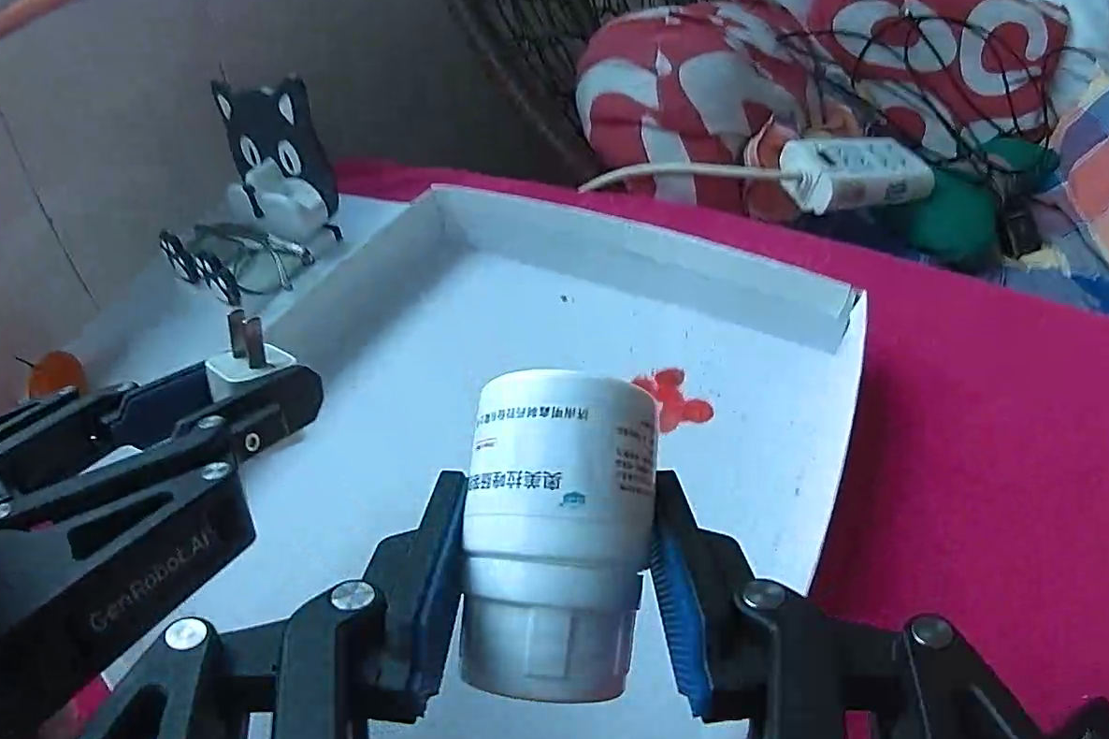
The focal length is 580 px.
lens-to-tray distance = 0.300 m
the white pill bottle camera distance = 0.088 m
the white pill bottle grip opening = 0.033 m
